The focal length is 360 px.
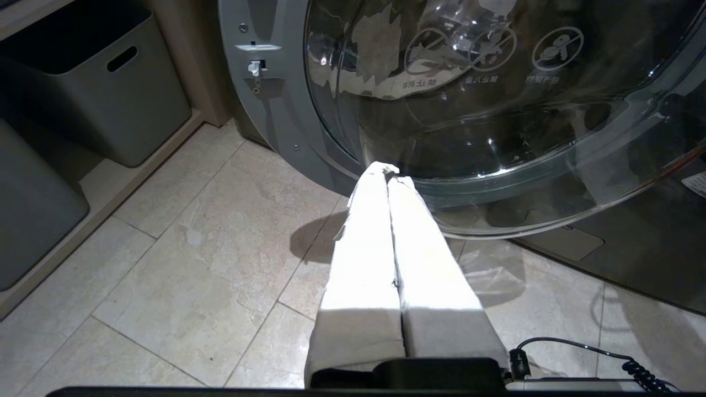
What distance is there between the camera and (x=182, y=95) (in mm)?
963

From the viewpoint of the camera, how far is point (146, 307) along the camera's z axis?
31.25 inches

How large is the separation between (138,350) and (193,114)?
62.5cm

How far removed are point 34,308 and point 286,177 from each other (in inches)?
25.04

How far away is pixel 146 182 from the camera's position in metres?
0.971

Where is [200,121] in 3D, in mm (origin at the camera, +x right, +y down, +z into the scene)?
(-436, -227, 1040)

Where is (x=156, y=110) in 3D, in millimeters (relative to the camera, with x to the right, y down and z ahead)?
(-498, -227, 918)

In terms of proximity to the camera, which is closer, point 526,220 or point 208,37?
point 526,220

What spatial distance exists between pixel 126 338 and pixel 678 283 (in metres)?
1.177

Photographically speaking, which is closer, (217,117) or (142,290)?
(142,290)

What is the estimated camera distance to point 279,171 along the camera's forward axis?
38.97 inches

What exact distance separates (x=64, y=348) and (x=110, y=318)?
0.096 m

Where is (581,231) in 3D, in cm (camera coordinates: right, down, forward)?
(48.5, 6.9, 75.5)

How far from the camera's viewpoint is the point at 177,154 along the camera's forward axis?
101.8cm

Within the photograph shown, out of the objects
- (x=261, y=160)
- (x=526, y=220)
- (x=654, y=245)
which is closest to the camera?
(x=526, y=220)

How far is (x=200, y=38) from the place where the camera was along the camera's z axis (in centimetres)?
83.4

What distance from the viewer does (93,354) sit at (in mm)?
746

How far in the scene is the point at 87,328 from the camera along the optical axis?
0.775 m

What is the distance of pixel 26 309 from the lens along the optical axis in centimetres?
80.0

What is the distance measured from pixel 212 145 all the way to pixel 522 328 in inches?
36.33

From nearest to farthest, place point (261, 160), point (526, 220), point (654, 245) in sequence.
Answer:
point (526, 220), point (654, 245), point (261, 160)

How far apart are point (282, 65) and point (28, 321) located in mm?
876

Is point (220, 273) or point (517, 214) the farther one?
point (220, 273)
